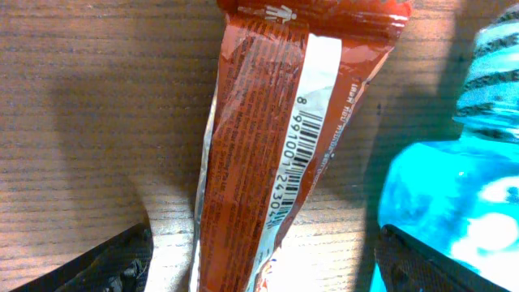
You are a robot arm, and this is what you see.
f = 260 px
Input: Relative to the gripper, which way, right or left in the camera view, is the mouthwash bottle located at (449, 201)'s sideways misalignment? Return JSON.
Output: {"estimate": "right"}
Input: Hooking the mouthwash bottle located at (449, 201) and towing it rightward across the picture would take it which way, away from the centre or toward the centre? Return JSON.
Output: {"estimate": "away from the centre"}
